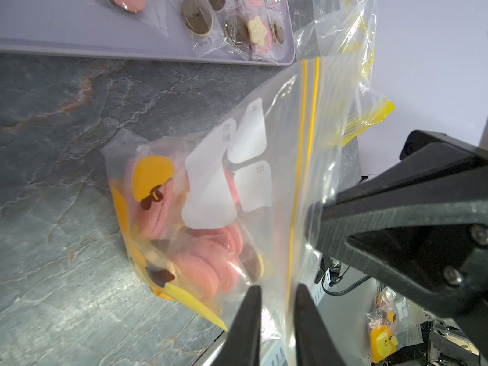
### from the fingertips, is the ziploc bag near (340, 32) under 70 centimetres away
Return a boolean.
True

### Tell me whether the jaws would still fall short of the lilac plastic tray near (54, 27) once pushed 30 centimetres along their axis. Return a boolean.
False

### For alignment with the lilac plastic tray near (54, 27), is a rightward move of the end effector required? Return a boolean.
False

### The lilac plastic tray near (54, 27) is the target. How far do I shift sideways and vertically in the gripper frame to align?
15.3 centimetres left, 11.2 centimetres up

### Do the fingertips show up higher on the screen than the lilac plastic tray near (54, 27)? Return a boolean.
False

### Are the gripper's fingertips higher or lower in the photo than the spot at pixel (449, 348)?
Higher

